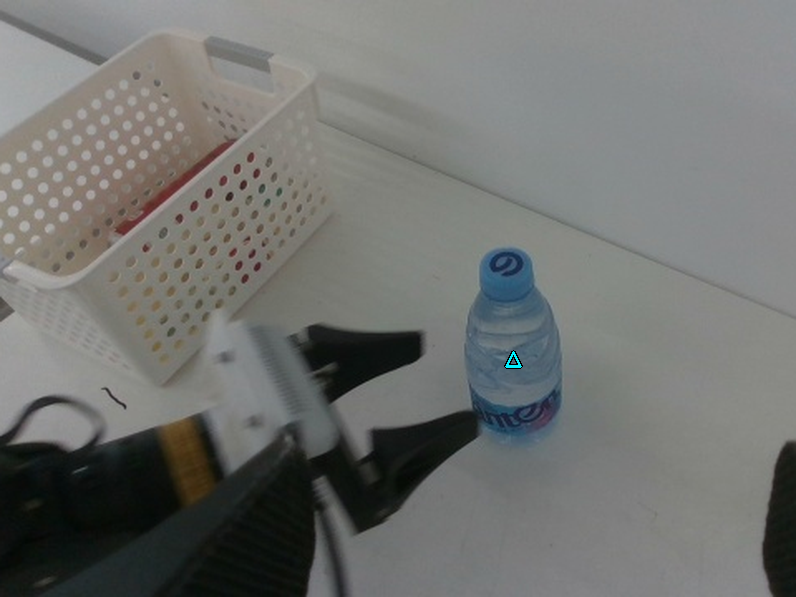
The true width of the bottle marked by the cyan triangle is 6.1 cm.
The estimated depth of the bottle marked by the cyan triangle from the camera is 46.8 cm.
